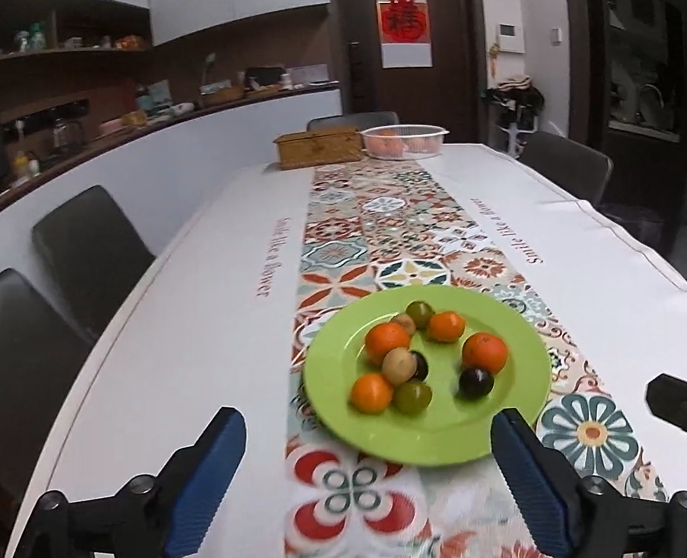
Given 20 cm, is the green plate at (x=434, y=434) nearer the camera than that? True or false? False
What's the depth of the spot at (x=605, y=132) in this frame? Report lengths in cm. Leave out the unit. 150
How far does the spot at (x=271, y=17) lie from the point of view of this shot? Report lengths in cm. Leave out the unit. 162
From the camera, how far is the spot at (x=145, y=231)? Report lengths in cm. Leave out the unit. 134
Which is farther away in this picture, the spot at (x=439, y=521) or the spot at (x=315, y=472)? spot at (x=315, y=472)
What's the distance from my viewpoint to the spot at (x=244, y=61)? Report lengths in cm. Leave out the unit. 188
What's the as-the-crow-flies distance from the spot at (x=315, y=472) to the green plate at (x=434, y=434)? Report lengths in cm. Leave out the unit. 9
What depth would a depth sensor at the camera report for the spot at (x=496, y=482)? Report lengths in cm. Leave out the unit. 21
